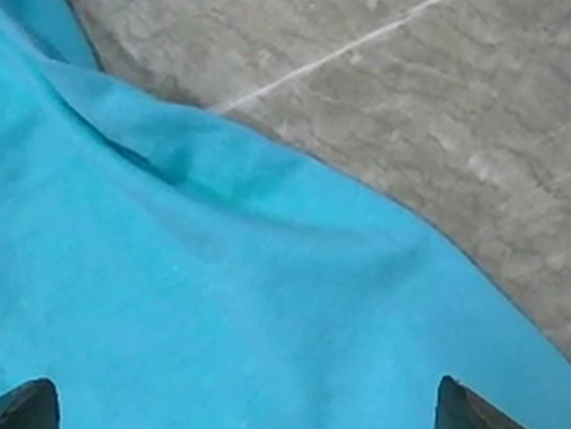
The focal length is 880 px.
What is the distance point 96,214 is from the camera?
269mm

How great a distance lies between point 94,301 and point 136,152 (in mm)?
50

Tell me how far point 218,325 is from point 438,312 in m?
0.066

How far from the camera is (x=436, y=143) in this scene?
0.251m

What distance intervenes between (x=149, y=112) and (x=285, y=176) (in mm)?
43

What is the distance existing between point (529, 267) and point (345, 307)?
5.4 cm

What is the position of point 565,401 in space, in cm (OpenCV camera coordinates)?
(8.1, 5.4, 25.1)

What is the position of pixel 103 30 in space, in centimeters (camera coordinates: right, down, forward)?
(-5.4, -5.4, 26.4)

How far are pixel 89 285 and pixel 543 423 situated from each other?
143 millimetres

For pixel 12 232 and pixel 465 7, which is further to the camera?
pixel 12 232

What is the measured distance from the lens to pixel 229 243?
0.860 feet

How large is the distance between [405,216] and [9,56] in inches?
5.03

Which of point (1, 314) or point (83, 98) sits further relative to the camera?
point (1, 314)

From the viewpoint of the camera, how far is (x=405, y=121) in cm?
25.2

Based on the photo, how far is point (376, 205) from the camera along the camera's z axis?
0.834 feet

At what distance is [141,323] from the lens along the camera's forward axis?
26.9 centimetres

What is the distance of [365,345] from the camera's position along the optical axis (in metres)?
0.259

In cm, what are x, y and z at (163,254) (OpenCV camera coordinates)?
(-3.7, 1.2, 26.6)

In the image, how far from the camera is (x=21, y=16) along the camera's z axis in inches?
10.30

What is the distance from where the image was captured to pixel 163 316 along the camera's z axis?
26.8 centimetres

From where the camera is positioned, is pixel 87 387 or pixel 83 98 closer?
pixel 83 98
